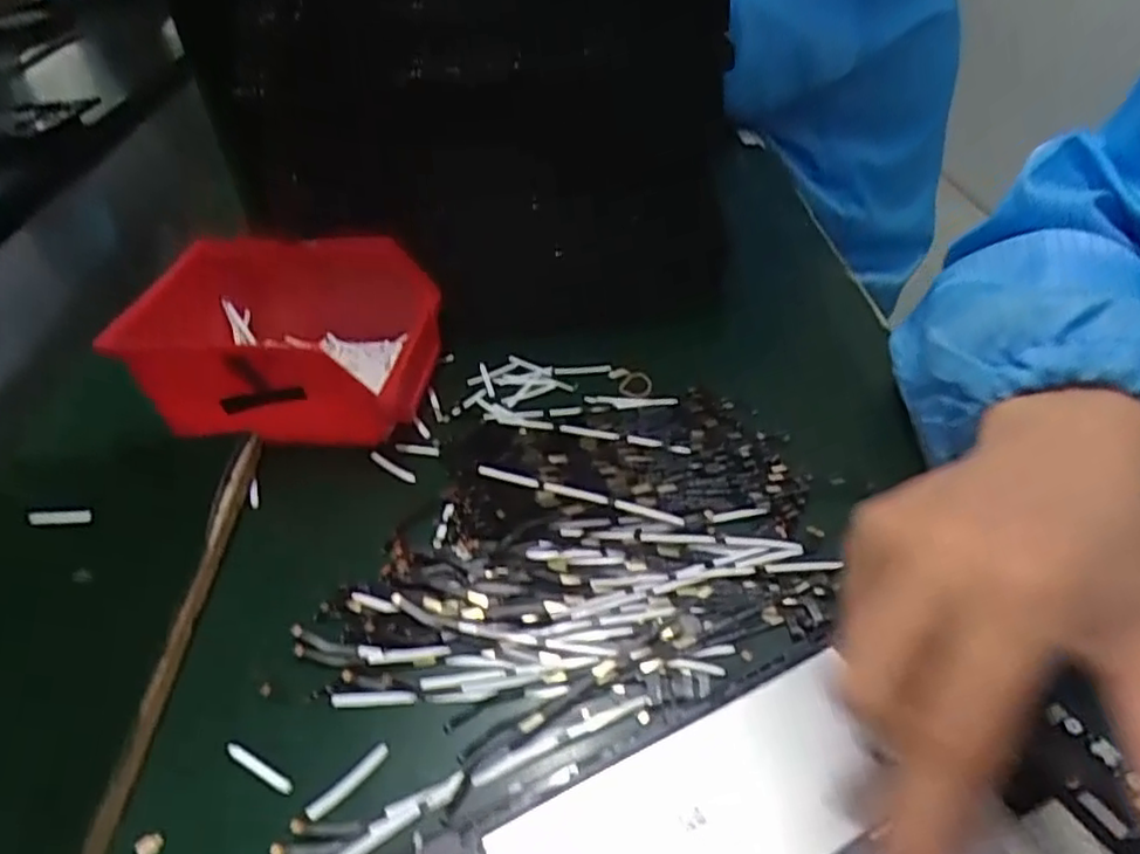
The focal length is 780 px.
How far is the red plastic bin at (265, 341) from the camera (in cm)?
42.2
